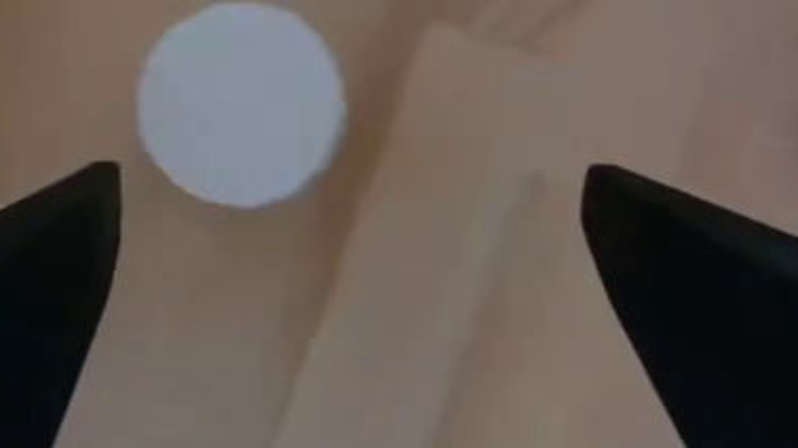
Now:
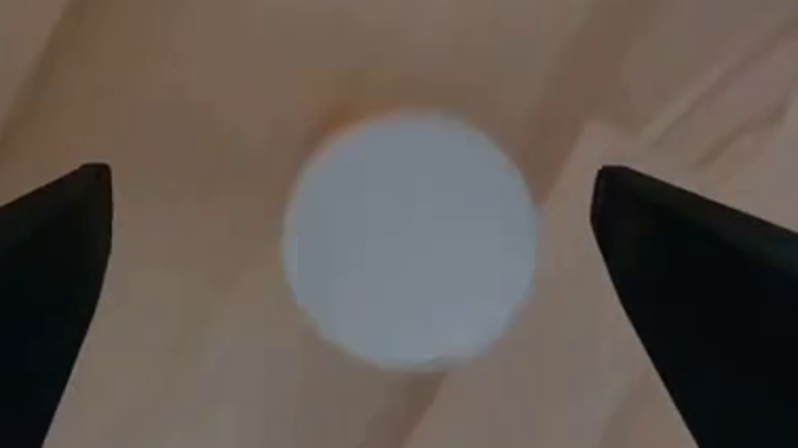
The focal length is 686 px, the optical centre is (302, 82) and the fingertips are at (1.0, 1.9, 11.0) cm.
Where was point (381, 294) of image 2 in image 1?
[224, 146]
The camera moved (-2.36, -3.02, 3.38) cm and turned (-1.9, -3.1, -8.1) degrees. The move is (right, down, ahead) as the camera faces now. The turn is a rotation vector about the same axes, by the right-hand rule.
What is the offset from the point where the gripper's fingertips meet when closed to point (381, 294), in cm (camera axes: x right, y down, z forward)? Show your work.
Match in image 1: (224, 146)
Lens distortion: small
Without the rotation = (224, 146) rotated by (1.9, 3.1, 8.1) degrees = (255, 114)
Shift in y = 114 - 294 = -180 px
Pixels from centre = 114 - 82 = 32 px
Depth = (focal length · move down - pixels from centre · move ahead) / shift = (686 · (-3.02) - 32 · 3.38) / (-180) = (-2071.72 - 108.16) / (-180) = -2179.88 / (-180) = 12.1 cm
Right of the camera = (x - centre x) · depth / focal length = (381 - 302) · 12.1 / 686 = 1.4 cm
Down from the camera = (y - centre y) · depth / focal length = (294 - 82) · 12.1 / 686 = 3.7 cm
From the fingertips = (right, down, depth) - fingertips = (1.4, 3.7, 12.1) - (1.0, 1.9, 11.0) = (0.4, 1.8, 1.1) cm
Would the fingertips close on that exact spot? no
